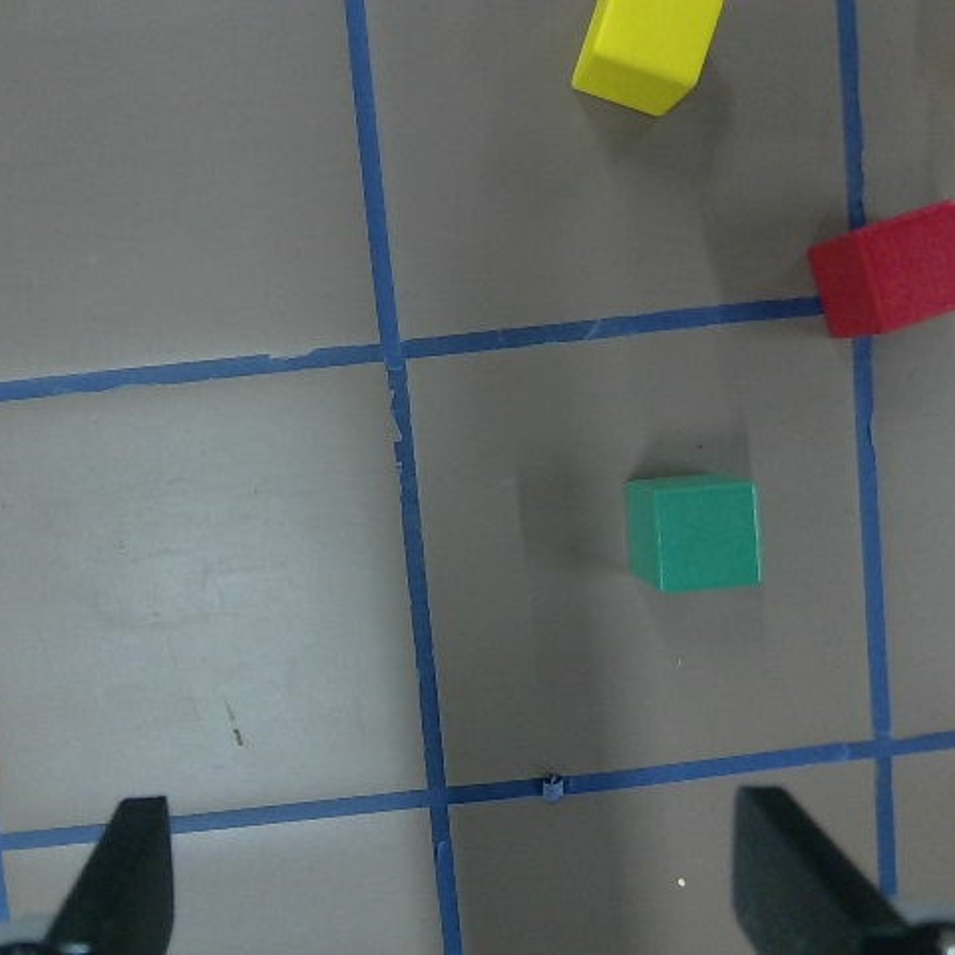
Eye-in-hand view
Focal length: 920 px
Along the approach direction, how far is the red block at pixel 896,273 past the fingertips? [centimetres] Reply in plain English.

Looking down the gripper's axis, the fingertips are behind the red block at pixel 896,273 by 28.2 centimetres.

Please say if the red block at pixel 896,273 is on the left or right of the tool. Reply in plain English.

Aligning the TCP with the red block at pixel 896,273 requires a shift to the right.

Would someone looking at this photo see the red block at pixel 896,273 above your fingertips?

Yes.

